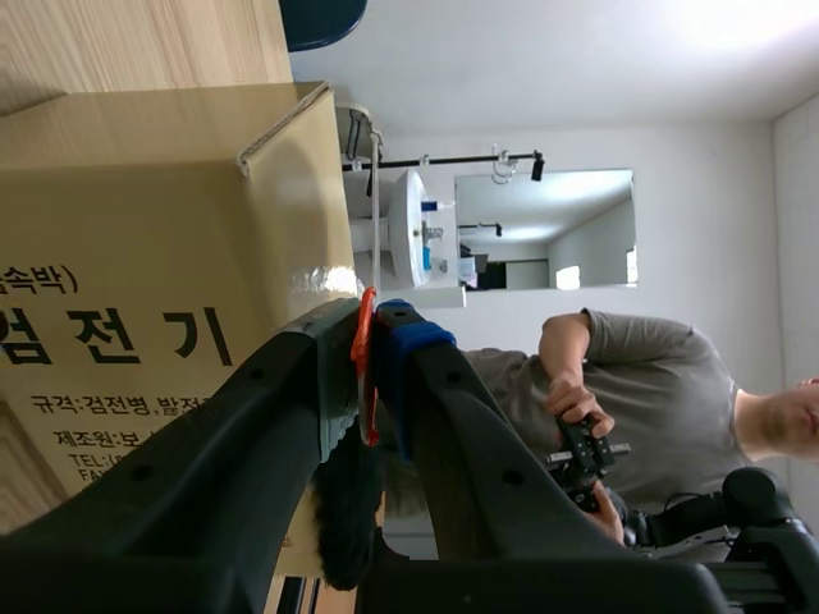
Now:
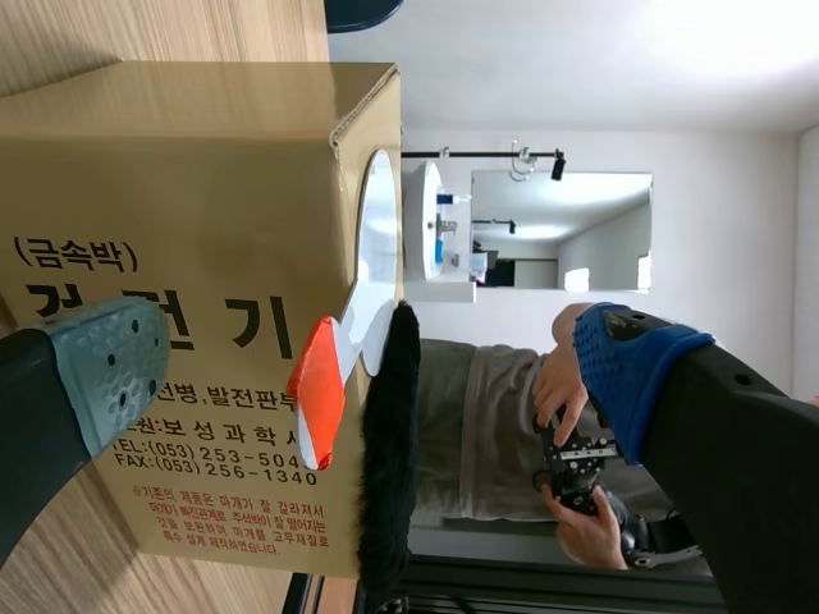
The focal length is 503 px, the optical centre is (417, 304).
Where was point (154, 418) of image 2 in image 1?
[111, 432]
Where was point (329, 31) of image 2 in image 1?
[290, 49]
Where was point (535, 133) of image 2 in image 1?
[515, 136]
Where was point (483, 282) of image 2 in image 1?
[474, 285]
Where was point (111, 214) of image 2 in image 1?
[47, 240]
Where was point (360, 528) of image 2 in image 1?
[317, 524]
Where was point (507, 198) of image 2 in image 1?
[491, 202]
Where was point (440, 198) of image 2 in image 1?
[425, 206]
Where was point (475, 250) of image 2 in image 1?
[463, 254]
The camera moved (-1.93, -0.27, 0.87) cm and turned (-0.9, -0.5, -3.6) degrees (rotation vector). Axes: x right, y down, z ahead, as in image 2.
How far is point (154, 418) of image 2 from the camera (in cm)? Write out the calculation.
Same point in image 1: (111, 432)
Lens distortion: small
Without the rotation = (111, 432) rotated by (0.9, 0.5, 3.6) degrees = (111, 404)
Parallax in x = 111 - 154 = -43 px
Pixels from centre = 111 - 417 = -306 px
Depth = (focal length * move right - pixels from centre * move ahead) / parallax = (503 * (-1.93) - (-306) * 0.87) / (-43) = (-970.79 - (-266.22)) / (-43) = -704.57 / (-43) = 16.4 cm
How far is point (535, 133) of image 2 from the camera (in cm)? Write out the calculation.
Same point in image 1: (515, 136)
Lens distortion: small
Without the rotation = (515, 136) rotated by (0.9, 0.5, 3.6) degrees = (531, 134)
Parallax in x = 531 - 535 = -4 px, too small to triangulate
Estimated depth: about 235.8 cm
